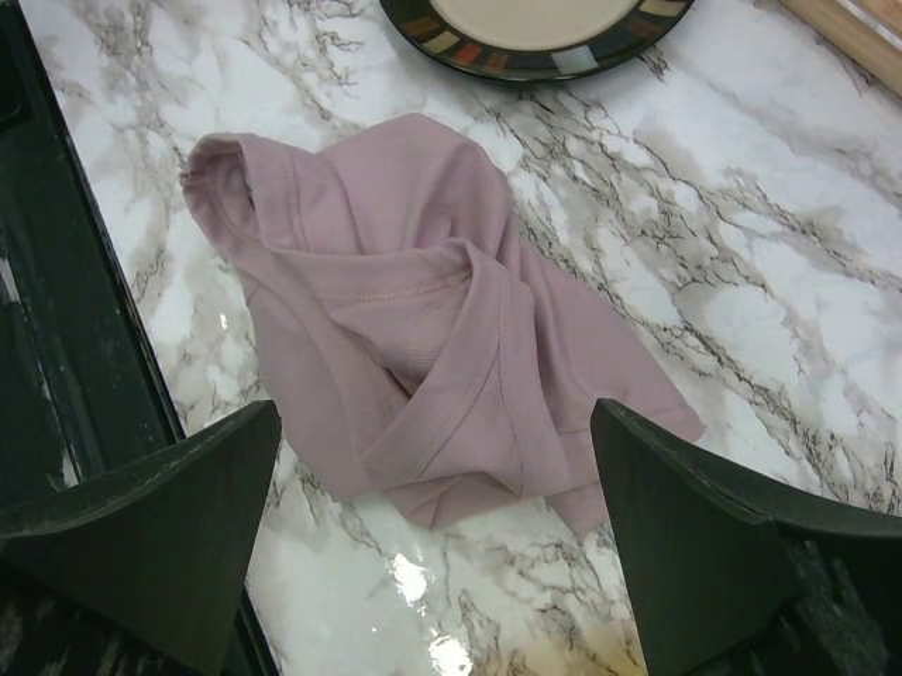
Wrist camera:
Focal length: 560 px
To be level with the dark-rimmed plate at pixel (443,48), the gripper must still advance 287 mm.
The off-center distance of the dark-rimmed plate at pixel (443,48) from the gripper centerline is 1 mm to the right.
